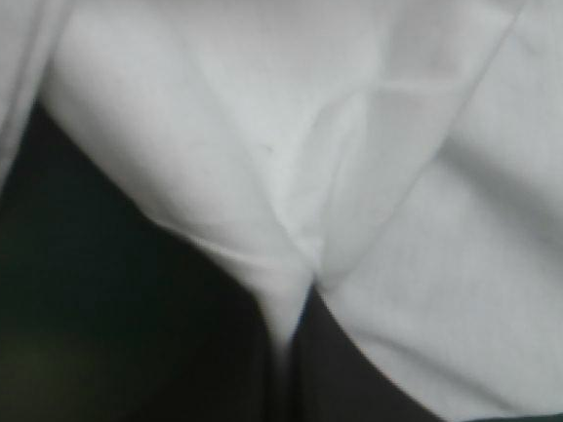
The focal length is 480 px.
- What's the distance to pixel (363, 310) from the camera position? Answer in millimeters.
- 130 millimetres
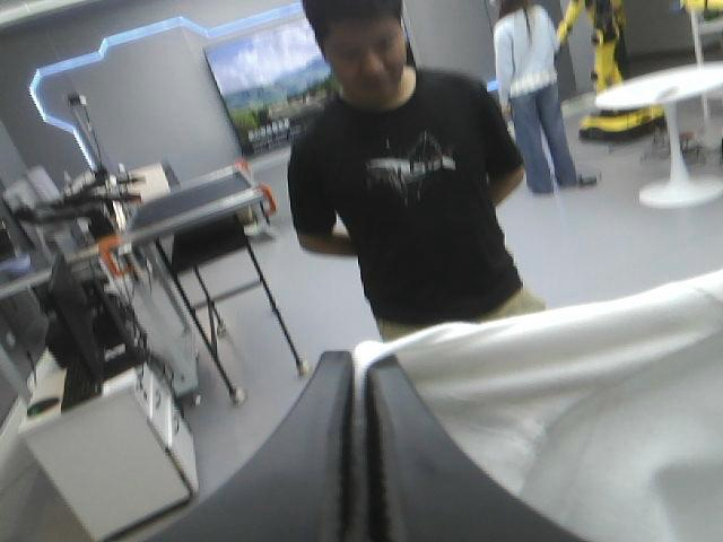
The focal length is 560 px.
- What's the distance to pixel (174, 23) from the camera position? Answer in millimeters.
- 4389 millimetres
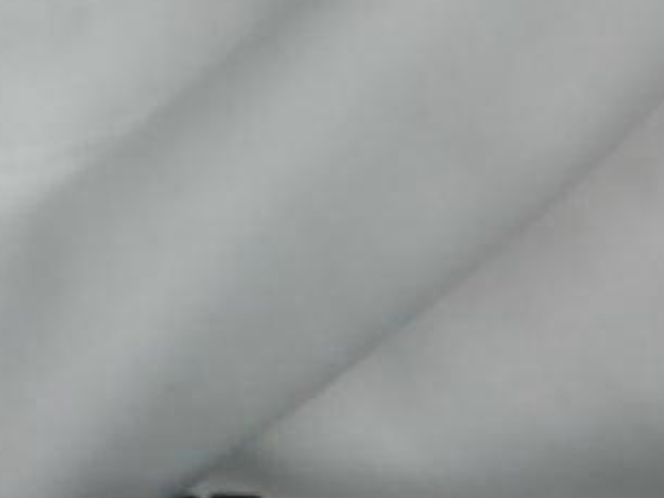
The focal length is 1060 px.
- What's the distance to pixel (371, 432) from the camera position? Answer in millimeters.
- 135 millimetres
